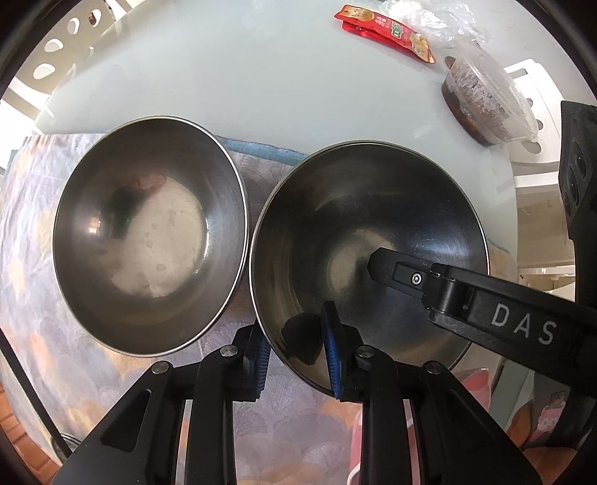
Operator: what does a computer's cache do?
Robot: it keeps often-used data close at hand so the computer can get to it faster.
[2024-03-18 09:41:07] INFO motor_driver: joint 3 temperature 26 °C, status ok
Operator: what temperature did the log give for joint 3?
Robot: 26 °c
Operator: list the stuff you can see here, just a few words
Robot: metal bowls, black gripper, patterned cloth, table, red packet, plastic tub
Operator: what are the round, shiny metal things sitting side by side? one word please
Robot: bowls
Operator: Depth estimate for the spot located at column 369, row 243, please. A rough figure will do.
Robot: 16 centimeters
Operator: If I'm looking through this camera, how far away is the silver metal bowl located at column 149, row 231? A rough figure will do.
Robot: 14 centimeters
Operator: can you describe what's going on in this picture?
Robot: a black gripper reaches over two shiny metal bowls on a table partly covered by a pale patterned cloth, with a red packet and a clear plastic tub nearby.
